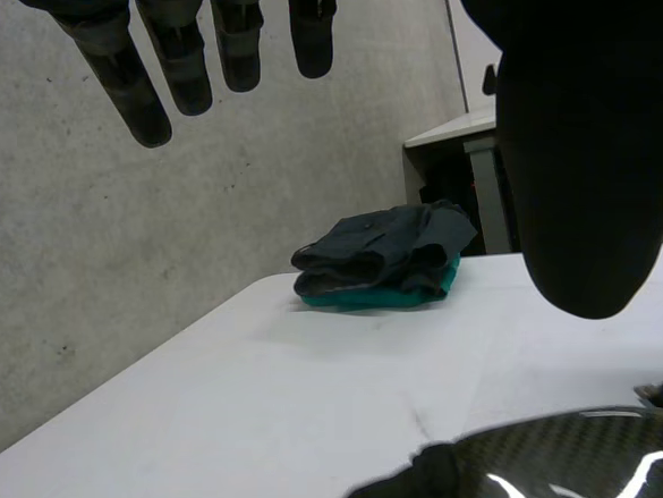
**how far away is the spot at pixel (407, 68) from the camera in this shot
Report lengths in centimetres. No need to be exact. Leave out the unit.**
187

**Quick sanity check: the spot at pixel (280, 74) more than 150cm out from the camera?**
no

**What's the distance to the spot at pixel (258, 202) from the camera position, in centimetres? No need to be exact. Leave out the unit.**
101

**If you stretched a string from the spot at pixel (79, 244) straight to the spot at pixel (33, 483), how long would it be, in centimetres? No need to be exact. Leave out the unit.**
32

